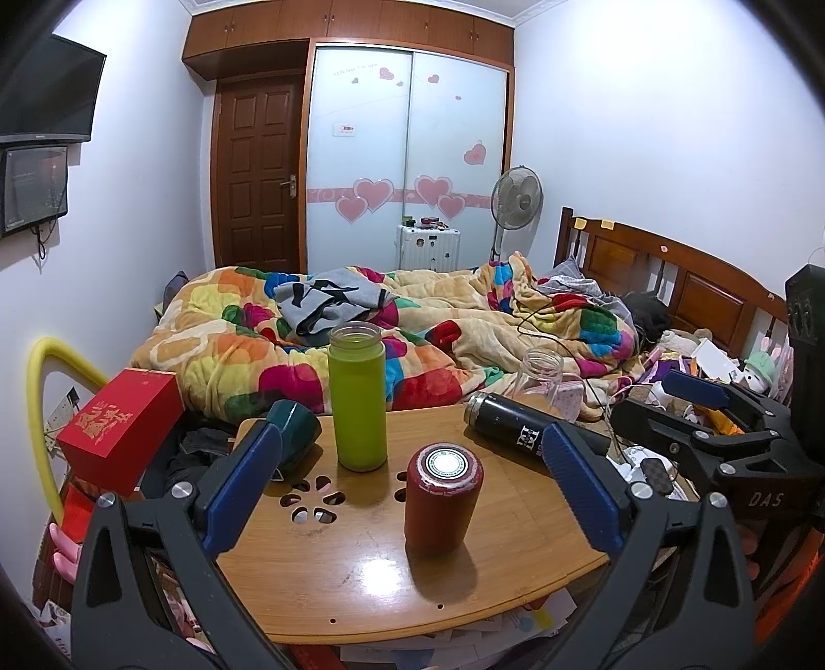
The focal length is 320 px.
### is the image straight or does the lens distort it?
The wide-angle lens visibly distorts it, with dark rounded corners at the frame edges.

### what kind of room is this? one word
Bedroom

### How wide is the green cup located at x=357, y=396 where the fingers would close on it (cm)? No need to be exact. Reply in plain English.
About 6cm, judging by the image.

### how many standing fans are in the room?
There is one standing fan.

